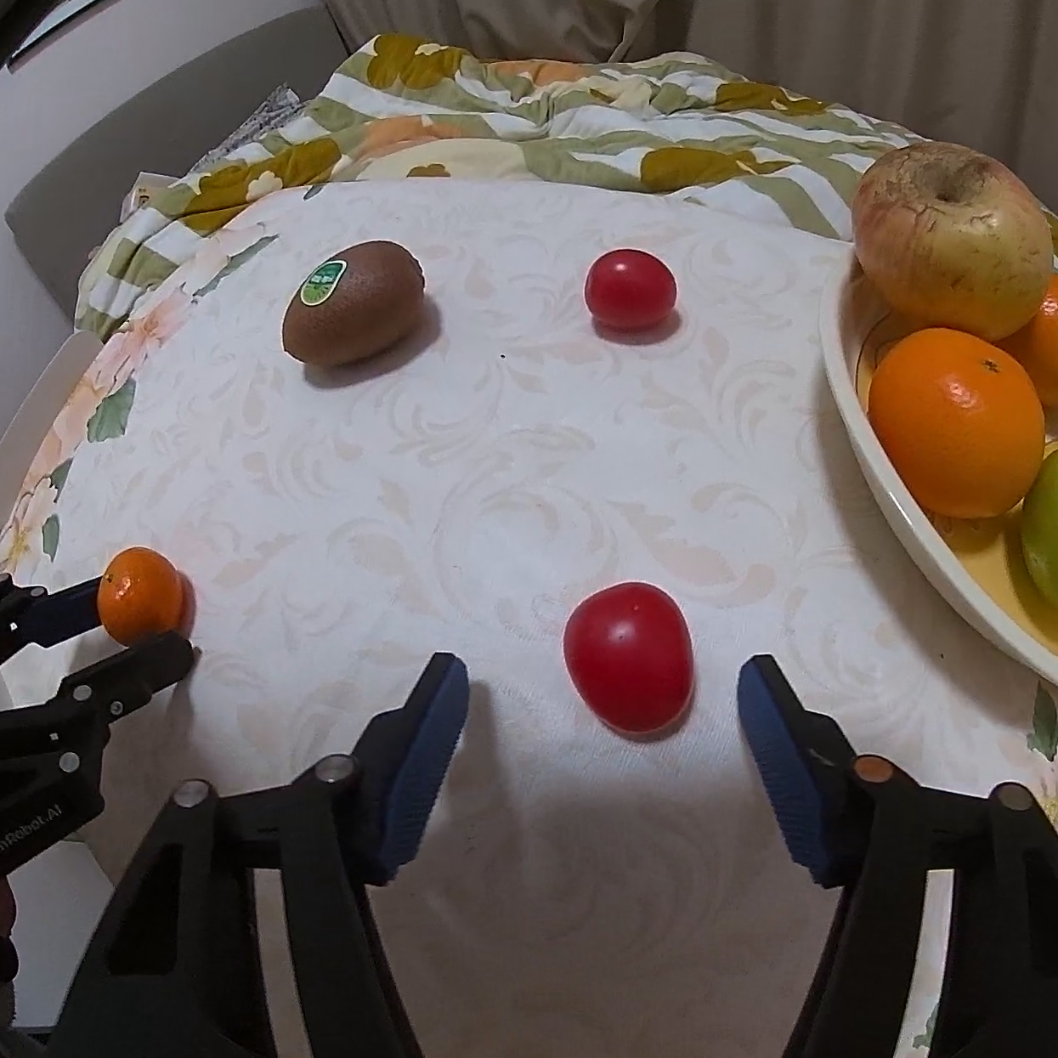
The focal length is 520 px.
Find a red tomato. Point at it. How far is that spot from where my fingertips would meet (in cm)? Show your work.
Where the fingertips would meet: at (604, 677), depth: about 12.9 cm
Red tomato: at (629, 668), depth: about 11.0 cm
Ahead = object depth - fingertip depth = 11.0 - 12.9 = -1.9 cm
Right of the fingertips: about 0.5 cm
Down from the fingertips: about -0.7 cm
Straight-line distance = sqrt(ahead^2 + right^2 + down^2) = sqrt((-1.9)^2 + 0.5^2 + (-0.7)^2) = 2.1 cm
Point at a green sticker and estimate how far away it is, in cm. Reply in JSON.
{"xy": [322, 284], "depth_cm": 15.8}
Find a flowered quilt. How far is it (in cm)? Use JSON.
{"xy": [557, 115], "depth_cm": 66.5}
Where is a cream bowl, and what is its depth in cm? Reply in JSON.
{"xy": [896, 498], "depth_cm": 10.9}
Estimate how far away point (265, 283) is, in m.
0.235
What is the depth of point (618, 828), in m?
0.113
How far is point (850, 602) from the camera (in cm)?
13.4
